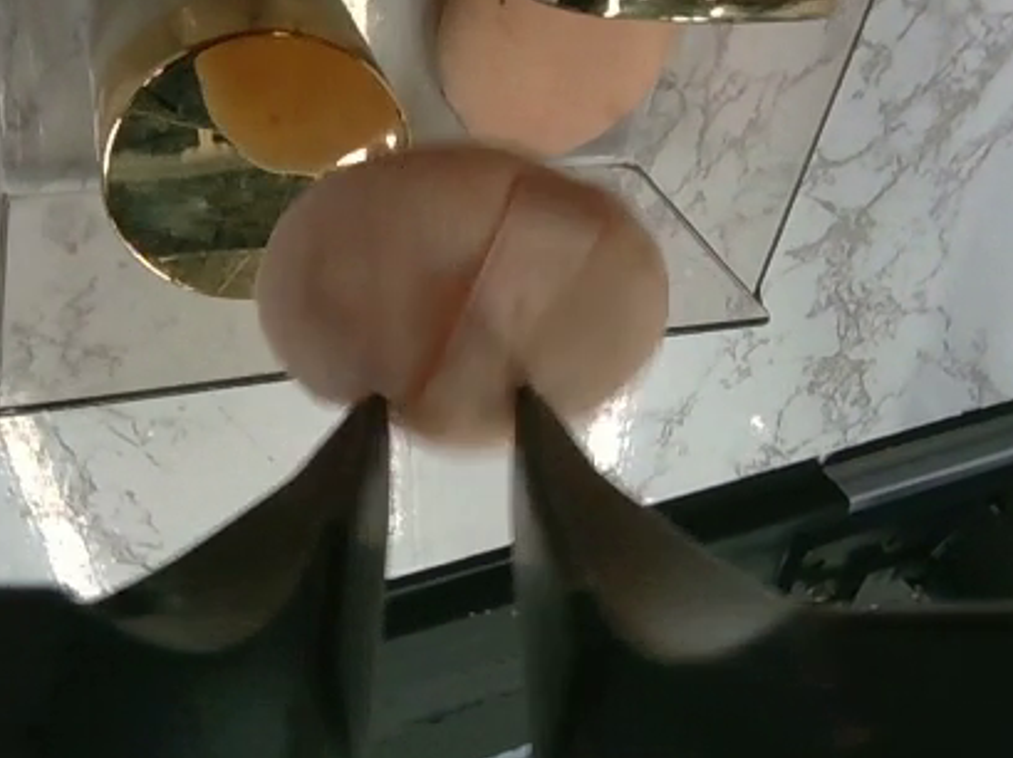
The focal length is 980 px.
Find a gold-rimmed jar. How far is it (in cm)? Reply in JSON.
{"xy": [243, 87], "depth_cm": 16.0}
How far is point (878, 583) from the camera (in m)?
0.454
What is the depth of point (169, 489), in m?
0.286
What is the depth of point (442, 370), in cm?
14.4
